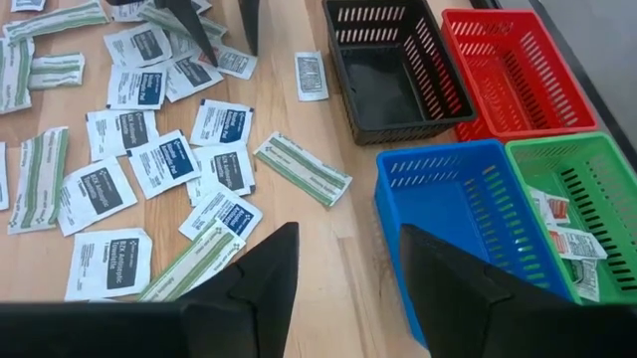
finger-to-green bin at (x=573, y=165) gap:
31.8 centimetres
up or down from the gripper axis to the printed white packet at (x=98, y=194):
down
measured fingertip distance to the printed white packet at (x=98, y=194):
24.4 centimetres
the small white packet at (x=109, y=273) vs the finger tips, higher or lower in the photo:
lower
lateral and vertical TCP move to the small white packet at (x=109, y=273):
16.6 centimetres left, 9.5 centimetres down
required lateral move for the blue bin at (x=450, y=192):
right
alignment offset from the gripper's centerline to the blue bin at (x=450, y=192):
11.5 centimetres right, 6.3 centimetres down
